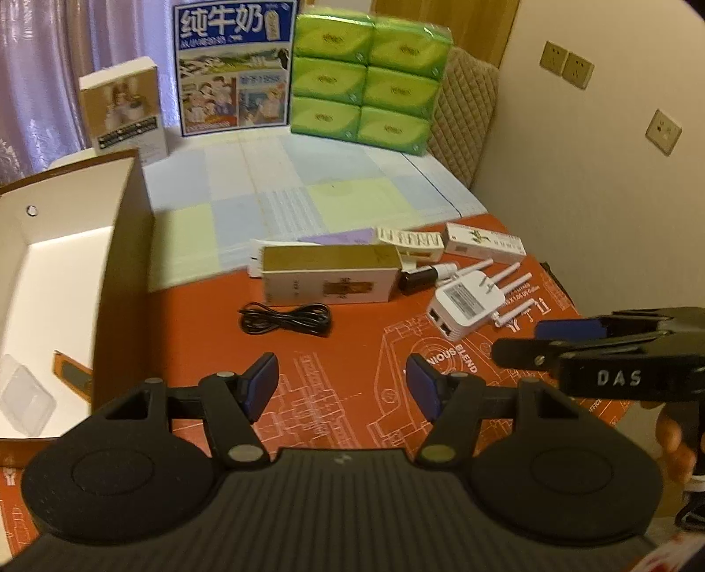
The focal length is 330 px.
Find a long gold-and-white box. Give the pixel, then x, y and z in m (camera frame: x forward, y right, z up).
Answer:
(331,275), at (0.328, -0.012, 0.004)

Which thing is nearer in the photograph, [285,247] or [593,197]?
[285,247]

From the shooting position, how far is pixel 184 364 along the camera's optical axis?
0.293 m

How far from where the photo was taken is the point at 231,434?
67 mm

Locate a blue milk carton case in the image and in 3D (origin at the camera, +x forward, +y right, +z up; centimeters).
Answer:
(234, 66), at (48.8, -20.1, 39.3)

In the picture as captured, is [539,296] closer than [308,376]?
No

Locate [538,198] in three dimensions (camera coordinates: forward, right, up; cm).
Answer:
(87.2, 60.5, 25.4)

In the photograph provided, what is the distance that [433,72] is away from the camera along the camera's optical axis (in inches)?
18.52

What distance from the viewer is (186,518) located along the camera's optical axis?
0.040 m

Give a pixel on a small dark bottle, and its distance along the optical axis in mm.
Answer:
(421, 277), 383 mm

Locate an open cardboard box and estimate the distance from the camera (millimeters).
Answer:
(128, 247), 275 millimeters

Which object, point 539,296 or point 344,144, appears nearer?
point 539,296

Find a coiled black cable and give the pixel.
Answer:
[287, 319]

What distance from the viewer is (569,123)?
69.3cm

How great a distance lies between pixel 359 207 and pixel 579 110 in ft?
2.453

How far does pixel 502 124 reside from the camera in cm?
89.4

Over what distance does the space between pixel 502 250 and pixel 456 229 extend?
0.074m

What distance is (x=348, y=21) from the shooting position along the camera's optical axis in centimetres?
41.7

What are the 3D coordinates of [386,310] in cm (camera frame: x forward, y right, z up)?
(37.0, 4.8, -3.5)

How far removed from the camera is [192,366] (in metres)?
0.294

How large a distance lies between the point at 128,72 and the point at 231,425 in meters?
0.555

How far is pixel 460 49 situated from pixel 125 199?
0.859 meters

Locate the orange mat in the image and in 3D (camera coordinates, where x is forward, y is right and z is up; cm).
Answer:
[353, 343], at (33.7, 1.0, -6.6)
